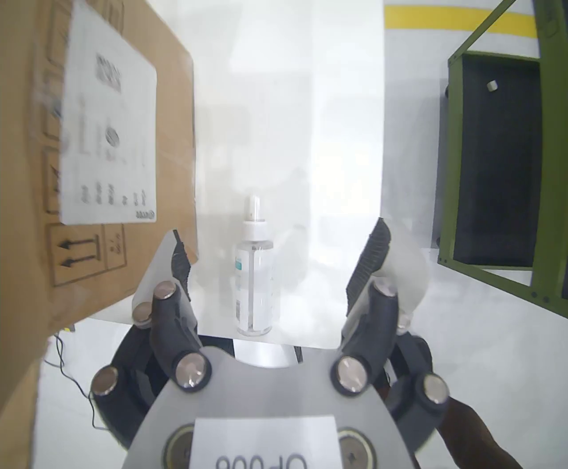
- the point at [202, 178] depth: 9.9 inches
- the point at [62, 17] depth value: 3.9 inches
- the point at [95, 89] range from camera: 4.9 inches
